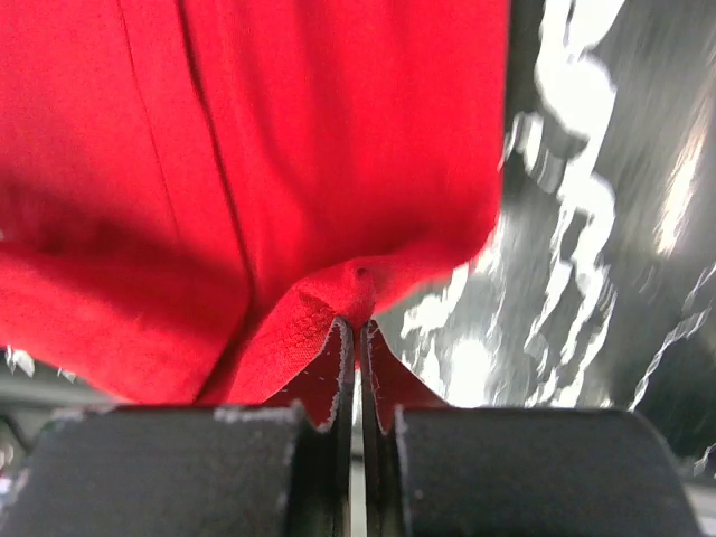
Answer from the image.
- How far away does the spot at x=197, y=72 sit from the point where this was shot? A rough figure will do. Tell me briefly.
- About 165 millimetres from the camera.
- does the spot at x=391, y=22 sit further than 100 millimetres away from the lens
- yes
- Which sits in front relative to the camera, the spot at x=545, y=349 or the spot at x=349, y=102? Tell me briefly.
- That would be the spot at x=349, y=102.
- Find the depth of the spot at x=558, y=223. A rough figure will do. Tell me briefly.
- Roughly 167 millimetres.
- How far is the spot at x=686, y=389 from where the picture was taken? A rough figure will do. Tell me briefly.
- About 192 millimetres from the camera.
